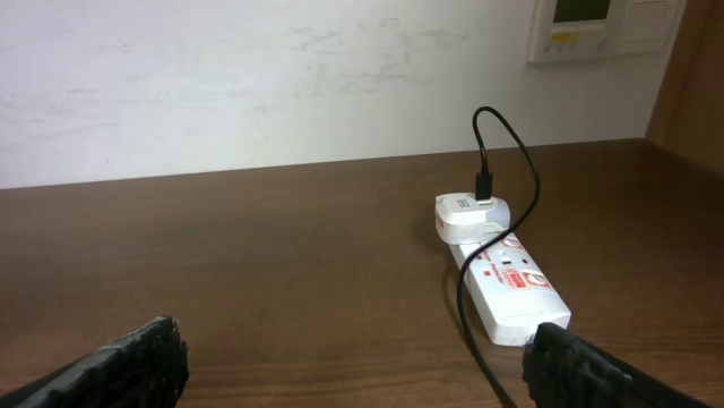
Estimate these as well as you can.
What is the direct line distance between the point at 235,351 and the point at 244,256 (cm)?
About 12.9 cm.

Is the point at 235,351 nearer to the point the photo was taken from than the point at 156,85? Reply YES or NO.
YES.

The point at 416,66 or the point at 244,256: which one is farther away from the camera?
The point at 416,66.

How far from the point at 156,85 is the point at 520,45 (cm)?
About 54.9 cm.

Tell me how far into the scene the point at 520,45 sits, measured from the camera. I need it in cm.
About 54.8 cm.

